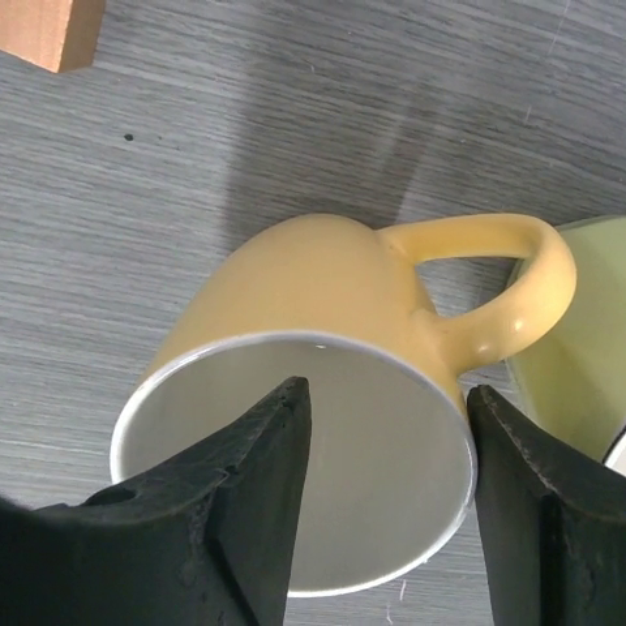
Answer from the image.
**Question:** If I want a cropped picture showing the yellow mug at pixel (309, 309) without the small wooden block at pixel (44, 31), should I cut from the left or right side?
**Answer:** left

**Question:** Sweeping your gaze down the frame from its upper edge, which would you notice first, the yellow mug or the small wooden block at pixel (44, 31)?
**Answer:** the small wooden block

**Question:** Which way should the gripper drift, right or left, to bump into the small wooden block at pixel (44, 31)?
**Answer:** left

